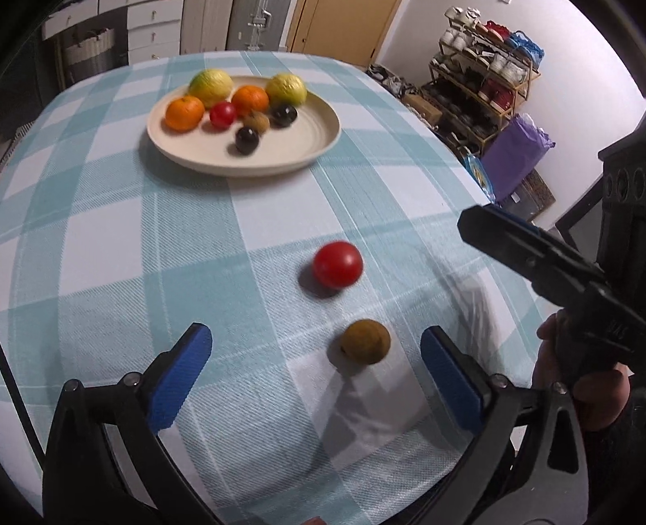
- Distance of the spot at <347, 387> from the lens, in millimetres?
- 157 mm, roughly.
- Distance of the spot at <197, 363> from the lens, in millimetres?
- 95 mm, roughly.
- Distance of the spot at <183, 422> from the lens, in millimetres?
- 114 mm, roughly.
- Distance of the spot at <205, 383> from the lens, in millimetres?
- 132 mm, roughly.
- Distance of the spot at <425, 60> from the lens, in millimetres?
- 1673 mm, roughly.
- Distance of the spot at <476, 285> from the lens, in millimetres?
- 242 mm, roughly.
